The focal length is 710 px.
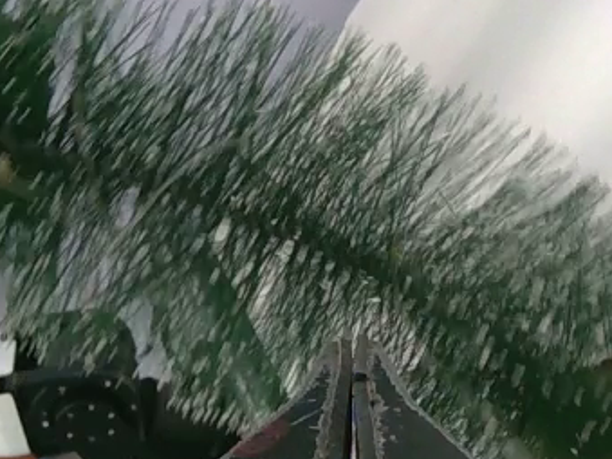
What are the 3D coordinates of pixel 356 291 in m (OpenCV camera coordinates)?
(0.013, 0.016, 0.176)

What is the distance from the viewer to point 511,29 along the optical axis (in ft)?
1.510

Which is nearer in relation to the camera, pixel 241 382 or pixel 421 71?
pixel 241 382

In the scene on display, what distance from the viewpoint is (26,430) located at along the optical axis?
425 mm

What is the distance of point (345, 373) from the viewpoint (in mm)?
120

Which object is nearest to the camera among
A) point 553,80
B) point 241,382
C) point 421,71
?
point 241,382

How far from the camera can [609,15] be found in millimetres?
394

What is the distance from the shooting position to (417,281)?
17.7cm

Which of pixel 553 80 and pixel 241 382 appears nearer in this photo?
pixel 241 382

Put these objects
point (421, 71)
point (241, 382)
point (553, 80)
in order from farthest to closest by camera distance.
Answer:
point (421, 71)
point (553, 80)
point (241, 382)

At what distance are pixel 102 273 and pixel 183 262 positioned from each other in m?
0.018

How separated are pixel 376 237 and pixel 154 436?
330 mm

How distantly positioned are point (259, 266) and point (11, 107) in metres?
0.063

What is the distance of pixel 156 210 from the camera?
16.4 centimetres

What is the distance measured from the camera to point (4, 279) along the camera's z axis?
0.536ft

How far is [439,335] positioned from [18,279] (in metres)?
0.101

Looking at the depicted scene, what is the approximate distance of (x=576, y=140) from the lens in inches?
14.62

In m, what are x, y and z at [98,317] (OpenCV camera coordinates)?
(-0.048, 0.021, 0.170)

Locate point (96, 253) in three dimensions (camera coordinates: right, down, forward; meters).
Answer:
(-0.047, 0.006, 0.164)

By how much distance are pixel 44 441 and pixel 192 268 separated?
0.314 metres

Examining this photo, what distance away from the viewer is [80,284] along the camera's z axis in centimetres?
16.6
